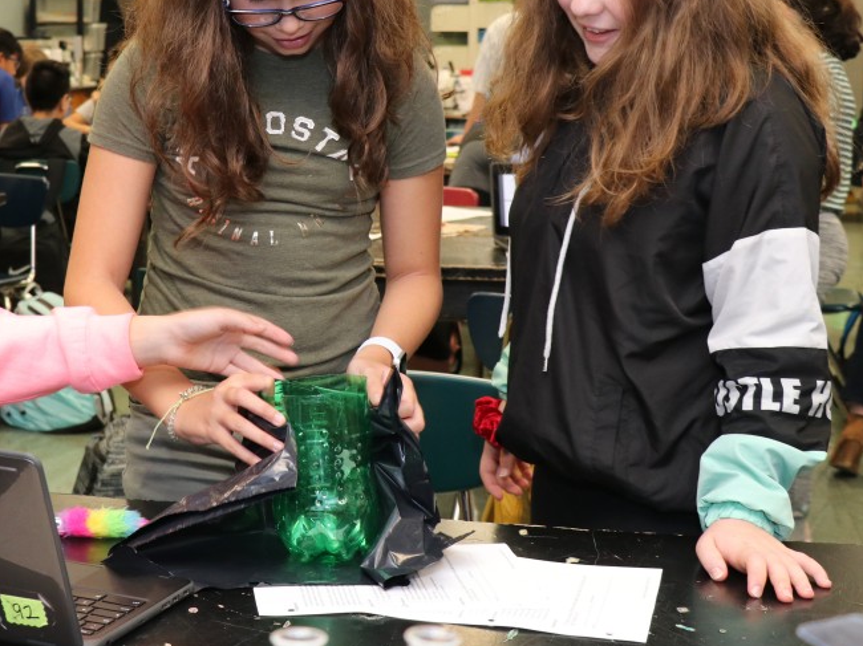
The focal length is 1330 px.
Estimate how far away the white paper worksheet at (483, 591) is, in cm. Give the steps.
Edge pixels: (254, 588), (651, 616)
True size ≈ 35.4 cm
Size in the image = sqrt((651 - 254)^2 + (616 - 588)^2) = 398 px
Depth = focal length * true size / size in the image = 1330 * 35.4 / 398 = 118.3 cm
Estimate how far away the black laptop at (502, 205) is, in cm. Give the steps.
Edge pixels: (503, 164), (504, 247)
True size ≈ 21.7 cm
Size in the image = sqrt((504 - 503)^2 + (247 - 164)^2) = 83 px
Depth = focal length * true size / size in the image = 1330 * 21.7 / 83 = 347.7 cm
